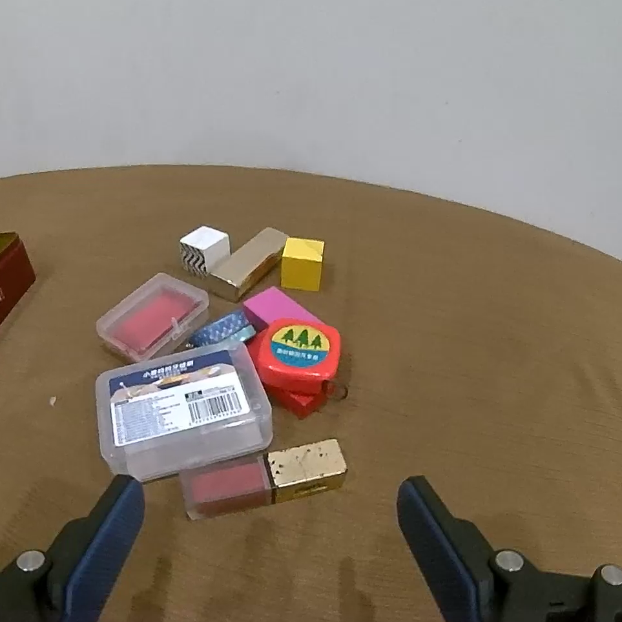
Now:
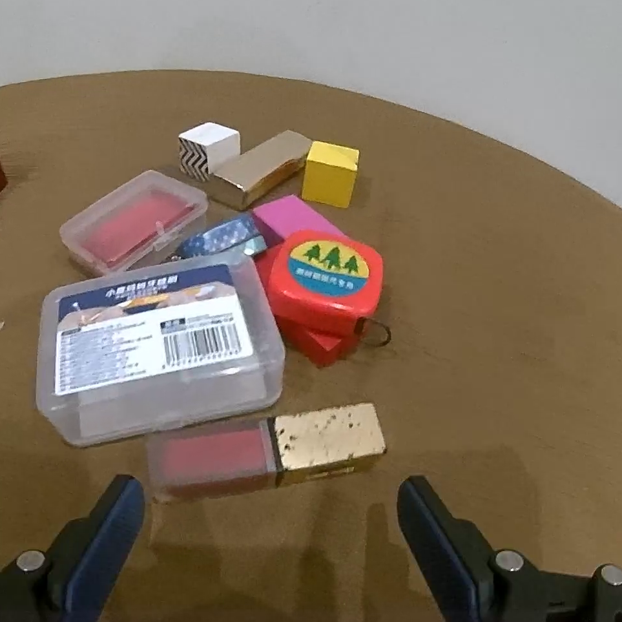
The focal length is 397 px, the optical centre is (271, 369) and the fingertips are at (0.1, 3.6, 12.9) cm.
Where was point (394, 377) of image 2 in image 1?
[357, 422]
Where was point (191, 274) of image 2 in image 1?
[203, 359]
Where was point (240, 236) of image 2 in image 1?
[235, 327]
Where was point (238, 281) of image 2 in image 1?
[236, 361]
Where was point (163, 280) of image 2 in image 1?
[183, 364]
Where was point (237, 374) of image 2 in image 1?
[239, 426]
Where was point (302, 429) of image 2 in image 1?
[287, 460]
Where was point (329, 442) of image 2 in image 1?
[306, 467]
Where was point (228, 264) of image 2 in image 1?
[228, 349]
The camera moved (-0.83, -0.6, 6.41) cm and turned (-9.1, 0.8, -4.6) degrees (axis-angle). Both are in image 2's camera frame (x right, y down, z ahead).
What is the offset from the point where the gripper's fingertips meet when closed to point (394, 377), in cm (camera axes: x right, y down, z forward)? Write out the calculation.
Match in image 1: (357, 422)
Lens distortion: too large to triangulate
Depth ≈ 17.0 cm
Right of the camera ≈ 5.5 cm
Down from the camera ≈ 0.4 cm
From the fingertips = (right, down, depth) - fingertips = (5.5, 0.4, 17.0) - (0.1, 3.6, 12.9) = (5.4, -3.2, 4.1) cm
Between the fingers? no
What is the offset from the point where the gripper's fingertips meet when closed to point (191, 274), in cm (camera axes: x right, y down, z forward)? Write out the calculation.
Match in image 1: (203, 359)
Lens distortion: too large to triangulate
Depth ≈ 14.7 cm
Right of the camera ≈ -3.1 cm
Down from the camera ≈ -3.6 cm
From the fingertips = (right, down, depth) - fingertips = (-3.1, -3.6, 14.7) - (0.1, 3.6, 12.9) = (-3.2, -7.2, 1.8) cm
Between the fingers? no
